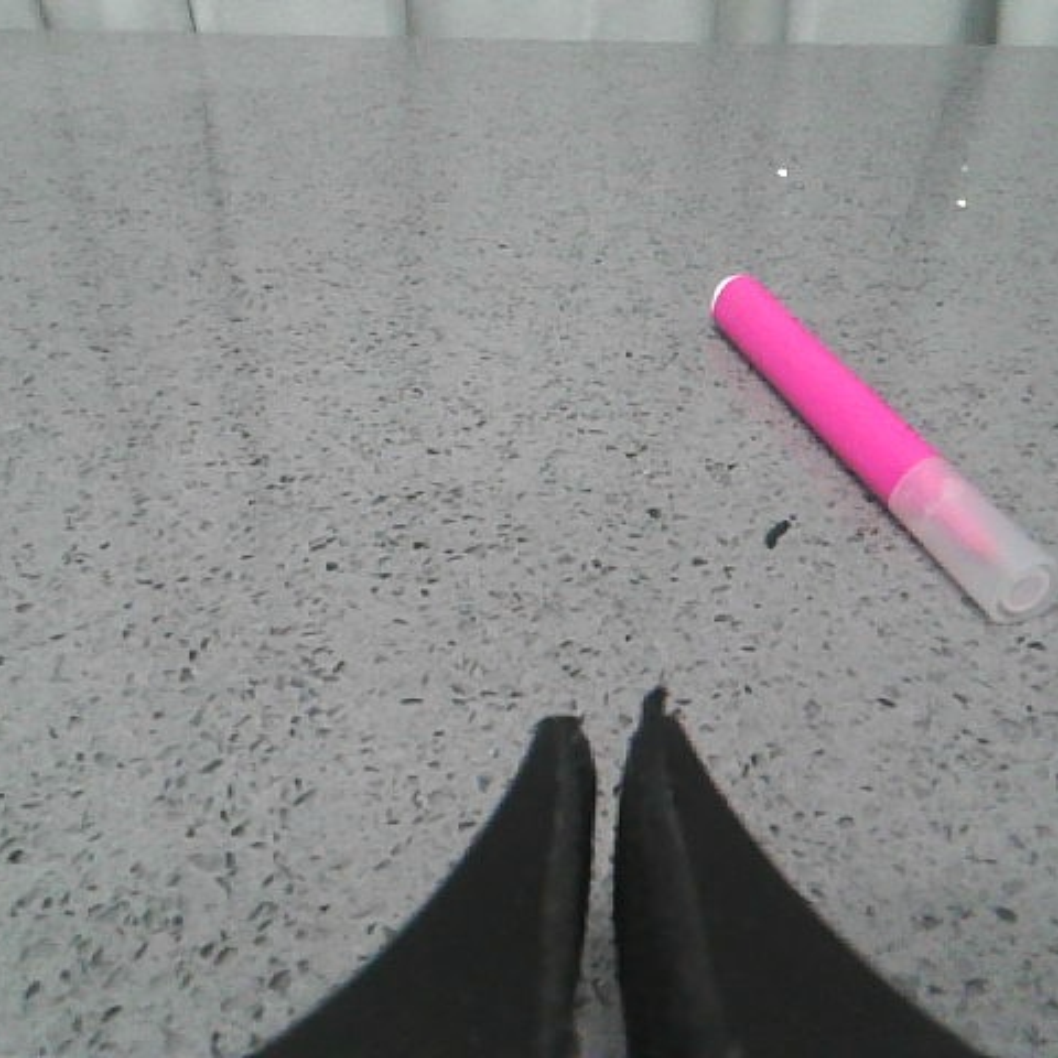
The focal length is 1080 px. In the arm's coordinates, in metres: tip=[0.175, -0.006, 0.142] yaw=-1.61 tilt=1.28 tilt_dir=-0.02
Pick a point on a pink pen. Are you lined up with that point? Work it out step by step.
Pink pen: pixel (873, 437)
Where the gripper would land if lowered straight down: (613, 1002)
Error right in the picture ≈ 0.057 m
Error up in the picture ≈ 0.121 m
Picture right, in the arm's axes = (cos(yaw), sin(yaw)) = (cos(-1.61), sin(-1.61)) = (-0.039, -0.999)
Picture up, in the arm's axes = (-sin(yaw), cos(yaw)) = (0.999, -0.039)
Move = error right × picture right + error up × picture up = 0.057 × (-0.039, -0.999) + 0.121 × (0.999, -0.039) = (0.119, -0.062) m
Target = tip + move = (0.175, -0.006) + (0.119, -0.062) = (0.294, -0.068) m
Distance to move = √(0.119² + (-0.062)²) = 0.134 m
Lined up (within 0.02 m)? 0.134 ≥ 0.02, so no
